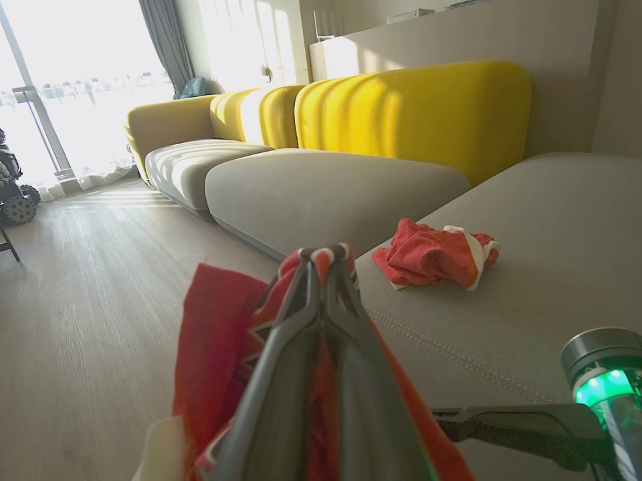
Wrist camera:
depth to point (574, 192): 76 centimetres
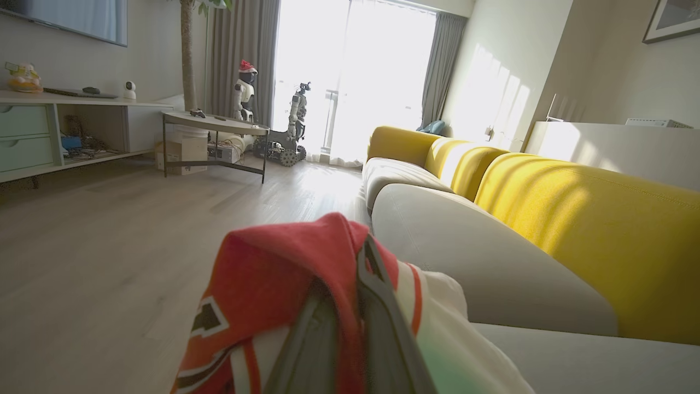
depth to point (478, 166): 177 centimetres
